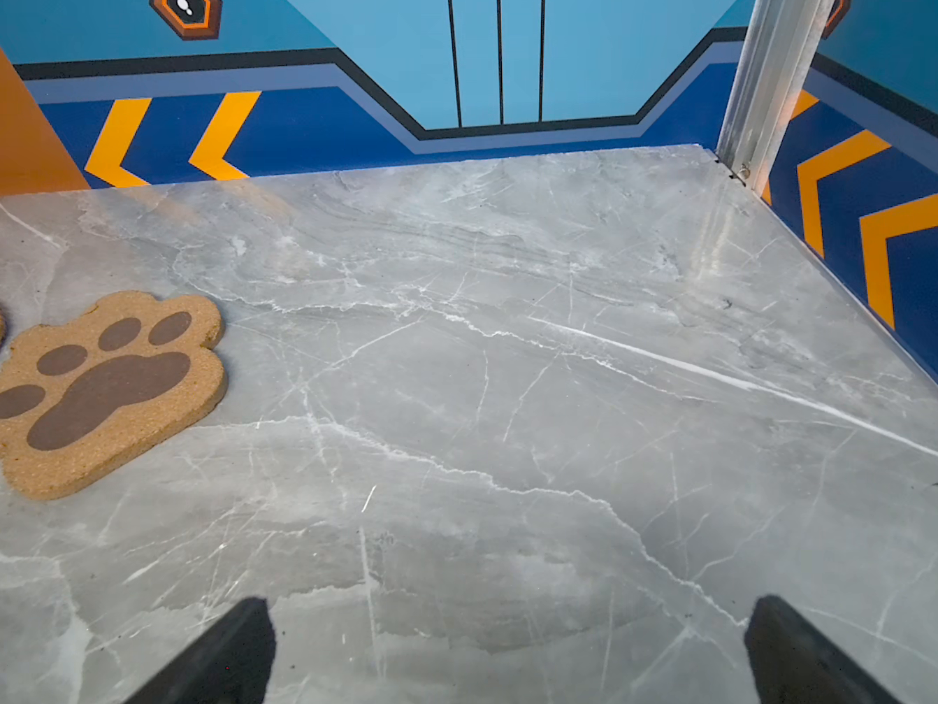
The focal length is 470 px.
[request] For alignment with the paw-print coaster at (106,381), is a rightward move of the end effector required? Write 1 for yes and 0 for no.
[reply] 0
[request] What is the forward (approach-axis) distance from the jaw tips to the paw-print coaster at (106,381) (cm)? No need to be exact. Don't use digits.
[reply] Fifteen centimetres.
